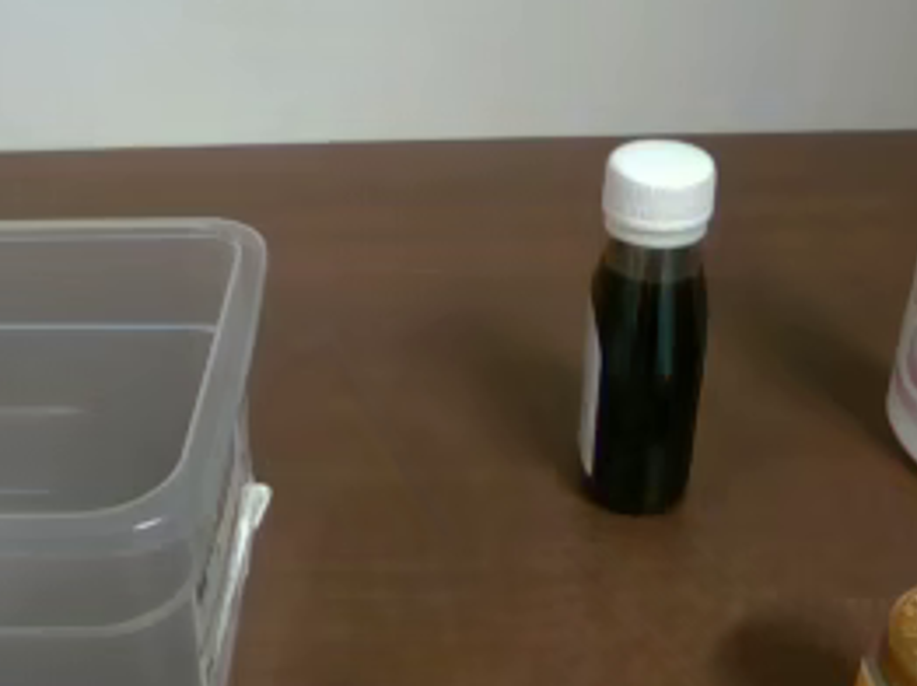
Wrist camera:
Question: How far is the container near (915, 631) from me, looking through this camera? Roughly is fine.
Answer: About 25 centimetres from the camera.

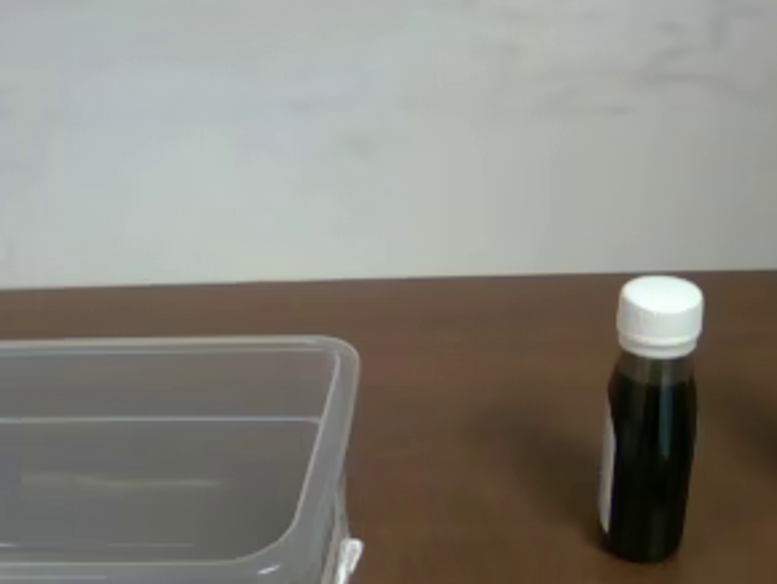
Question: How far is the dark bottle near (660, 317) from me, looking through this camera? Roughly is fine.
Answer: About 31 centimetres from the camera.

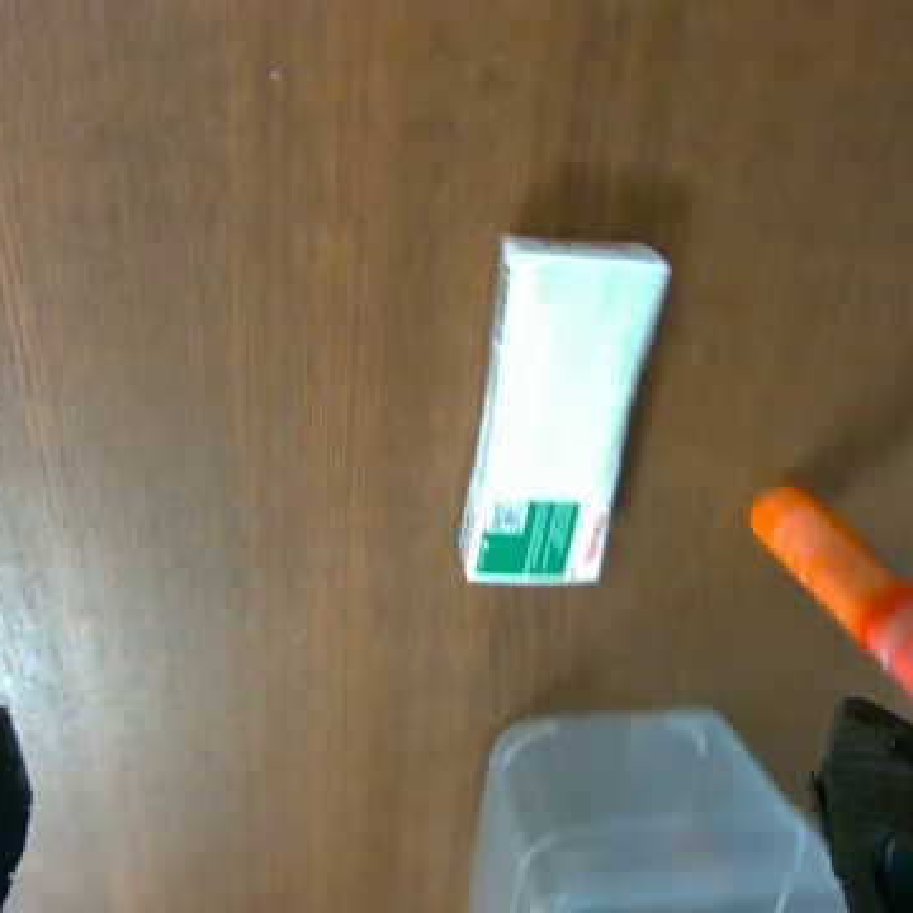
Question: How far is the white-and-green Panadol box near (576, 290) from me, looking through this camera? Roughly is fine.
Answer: About 26 centimetres from the camera.

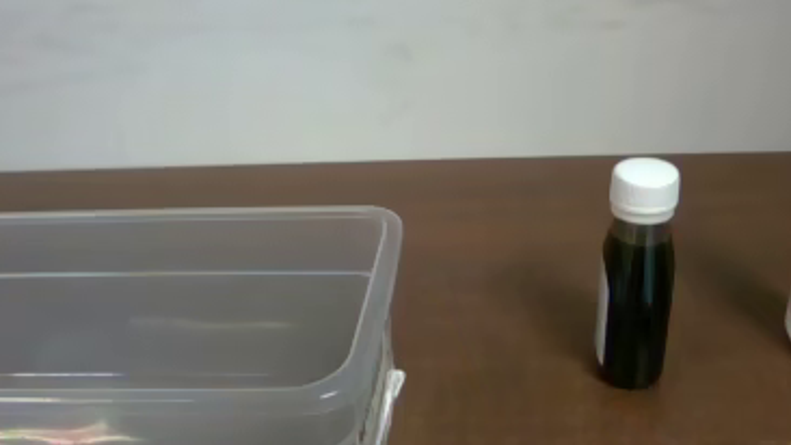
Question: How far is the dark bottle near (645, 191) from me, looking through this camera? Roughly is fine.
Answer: About 31 centimetres from the camera.

